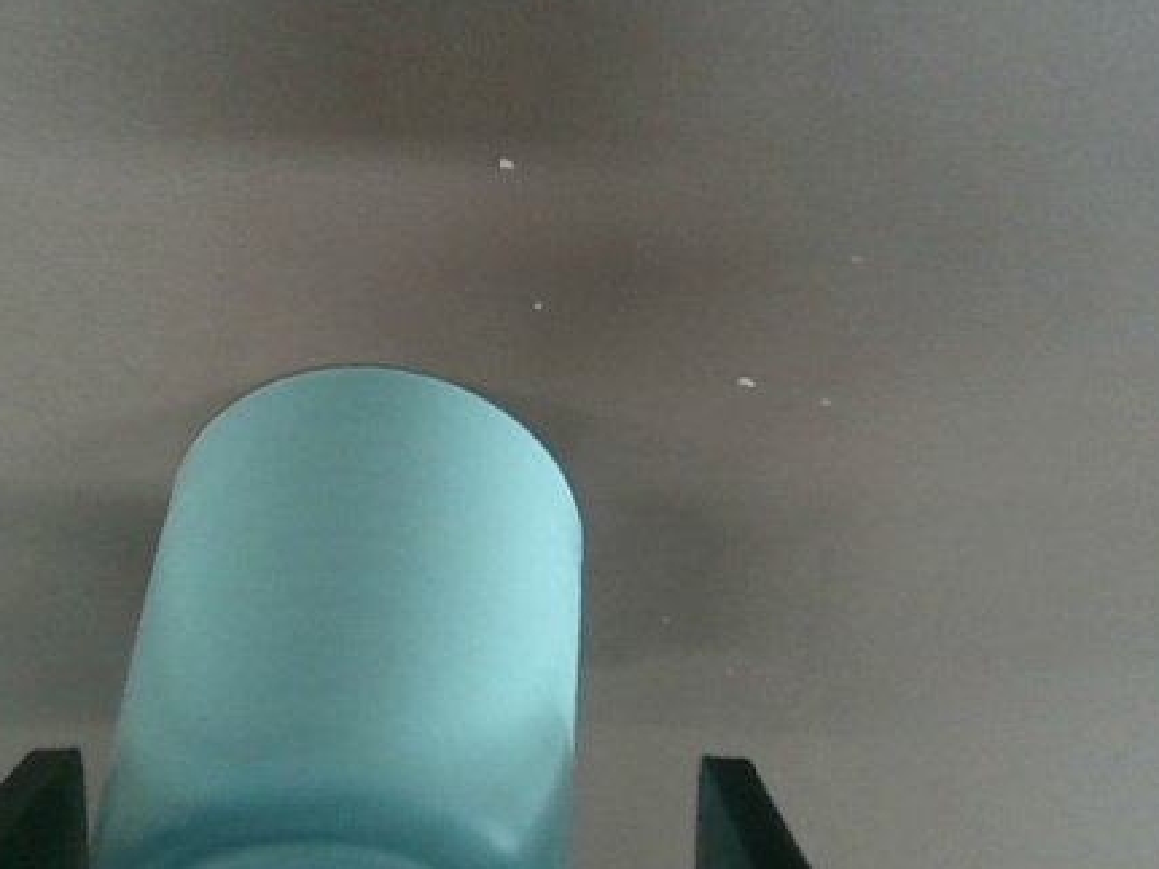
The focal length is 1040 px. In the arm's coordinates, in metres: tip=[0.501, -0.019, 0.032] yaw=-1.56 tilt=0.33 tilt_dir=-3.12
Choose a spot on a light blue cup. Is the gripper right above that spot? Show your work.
Light blue cup: pixel (332, 843)
Spot straight below the gripper: (411, 633)
Gap right in the picture ≈ -0.005 m
Gap up in the picture ≈ 0.037 m, after correcting for the viewing angle (in raw pixels, the point is below the landing spot)
Picture right, in the arm's axes = (cos(yaw), sin(yaw)) = (cos(-1.56), sin(-1.56)) = (0.011, -1.000)
Picture up, in the arm's axes = (-sin(yaw), cos(yaw)) = (1.000, 0.011)
Move = gap right × picture right + gap up × picture up = -0.005 × (0.011, -1.000) + 0.037 × (1.000, 0.011) = (0.037, 0.005) m
New position = tip + move = (0.501, -0.019) + (0.037, 0.005) = (0.538, -0.014) m
Distance to move = √(0.037² + 0.005²) = 0.037 m
Lined up (within 0.02 m)? 0.037 ≥ 0.02, so no
